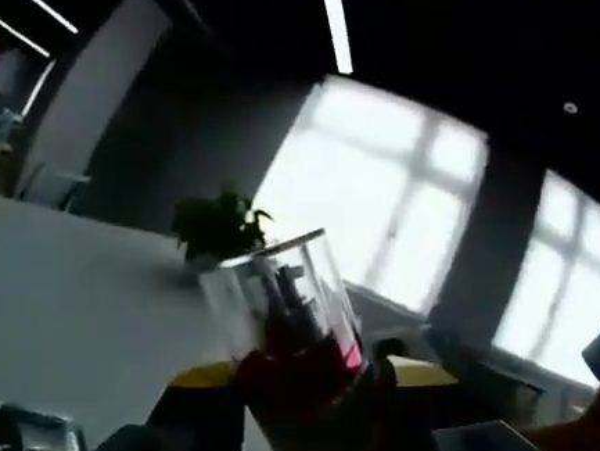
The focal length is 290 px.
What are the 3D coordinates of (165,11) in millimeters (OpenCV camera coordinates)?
(-1280, -2046, 2030)

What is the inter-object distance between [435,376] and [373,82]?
2.862 metres

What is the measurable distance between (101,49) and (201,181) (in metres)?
1.592

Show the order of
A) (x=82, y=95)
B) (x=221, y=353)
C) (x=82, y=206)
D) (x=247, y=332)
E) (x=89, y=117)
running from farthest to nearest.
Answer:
(x=82, y=206)
(x=89, y=117)
(x=82, y=95)
(x=221, y=353)
(x=247, y=332)

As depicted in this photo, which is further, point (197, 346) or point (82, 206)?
point (82, 206)

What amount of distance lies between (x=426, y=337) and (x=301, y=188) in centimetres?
227.2

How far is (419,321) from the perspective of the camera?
2.084 meters

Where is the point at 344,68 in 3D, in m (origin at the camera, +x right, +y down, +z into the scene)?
(0.386, -1.386, 2.314)

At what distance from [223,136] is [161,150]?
691mm

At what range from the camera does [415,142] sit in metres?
2.322

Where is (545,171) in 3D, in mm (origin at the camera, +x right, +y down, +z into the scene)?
(2294, -536, 2008)

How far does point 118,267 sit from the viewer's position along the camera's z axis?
72.5 centimetres

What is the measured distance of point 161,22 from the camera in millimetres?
2084

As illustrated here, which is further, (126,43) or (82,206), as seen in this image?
(82,206)

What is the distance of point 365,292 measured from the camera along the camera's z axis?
2.201 m

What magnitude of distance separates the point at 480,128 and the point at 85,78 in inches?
138.51

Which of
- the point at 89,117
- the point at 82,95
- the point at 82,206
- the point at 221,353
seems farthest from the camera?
the point at 82,206

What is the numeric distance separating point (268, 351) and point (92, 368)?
39.2cm

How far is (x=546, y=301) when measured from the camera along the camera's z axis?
1.826m

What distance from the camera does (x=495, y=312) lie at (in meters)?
1.939

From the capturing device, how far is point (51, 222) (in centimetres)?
70.5

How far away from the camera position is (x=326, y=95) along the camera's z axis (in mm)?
2549

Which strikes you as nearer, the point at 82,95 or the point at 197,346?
the point at 197,346
